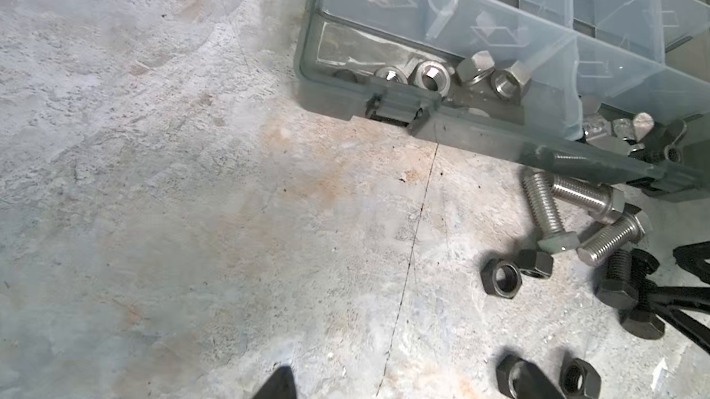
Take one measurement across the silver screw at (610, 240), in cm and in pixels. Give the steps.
Physical span: about 5.3 cm
Edges: (583, 261), (646, 215)
Span in pixels = sqrt((646 - 583)^2 + (261 - 215)^2) = 78 px
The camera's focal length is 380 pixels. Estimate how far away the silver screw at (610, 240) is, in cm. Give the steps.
Distance from the camera = focal length * physical span / span in pixels = 380 * 5.3 / 78 = 25.8 cm
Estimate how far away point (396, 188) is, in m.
0.226
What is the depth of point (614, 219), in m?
0.252
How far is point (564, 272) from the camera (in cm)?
25.1
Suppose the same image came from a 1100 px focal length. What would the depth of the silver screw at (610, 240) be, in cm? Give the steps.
Distance from the camera = focal length * physical span / span in pixels = 1100 * 5.3 / 78 = 74.7 cm
